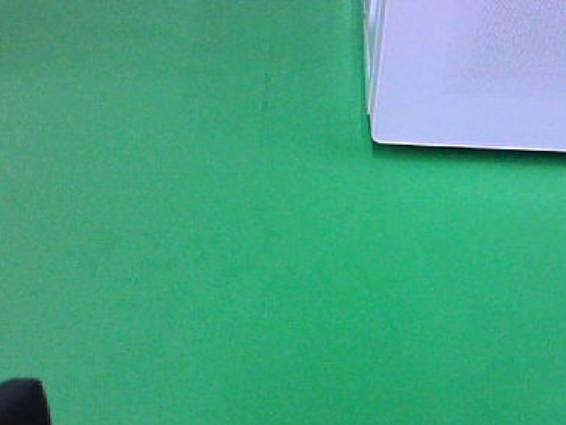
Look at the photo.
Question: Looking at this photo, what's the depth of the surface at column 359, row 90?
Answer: Around 57.7 centimeters.

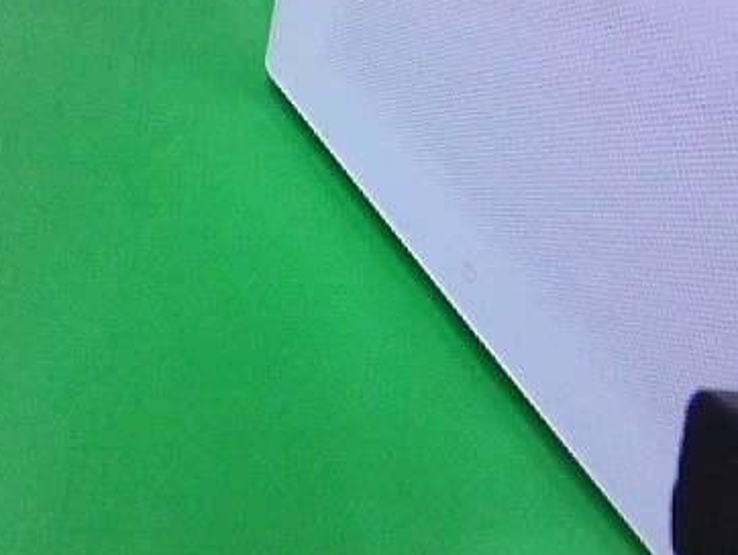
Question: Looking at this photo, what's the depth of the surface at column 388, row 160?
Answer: Around 45.9 centimeters.

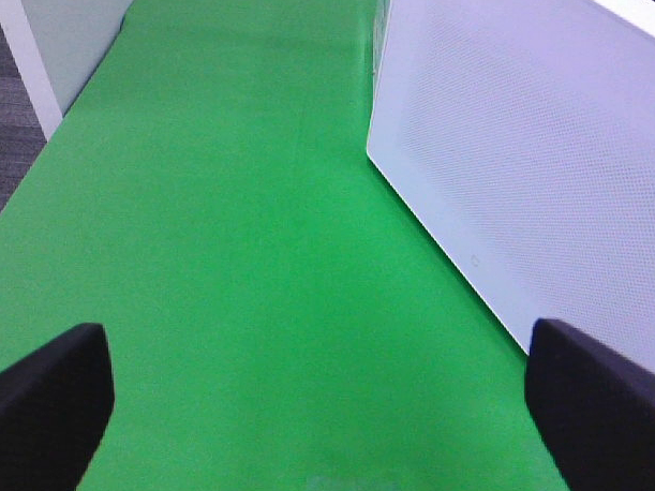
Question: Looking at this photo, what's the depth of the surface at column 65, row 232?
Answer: Around 47.1 centimeters.

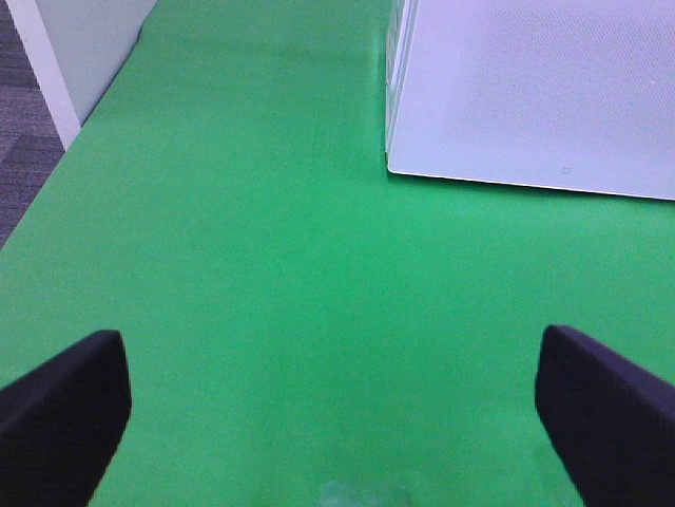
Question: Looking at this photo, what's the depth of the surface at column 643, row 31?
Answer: Around 41.2 centimeters.

